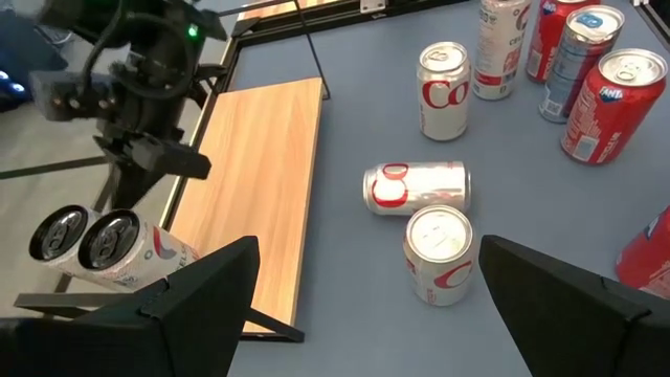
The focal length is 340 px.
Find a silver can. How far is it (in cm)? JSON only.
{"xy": [443, 67], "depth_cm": 40.7}
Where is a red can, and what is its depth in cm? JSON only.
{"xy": [540, 66], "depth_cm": 49.0}
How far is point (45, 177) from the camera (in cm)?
192.0
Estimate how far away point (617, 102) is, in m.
0.34
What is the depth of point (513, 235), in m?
0.39
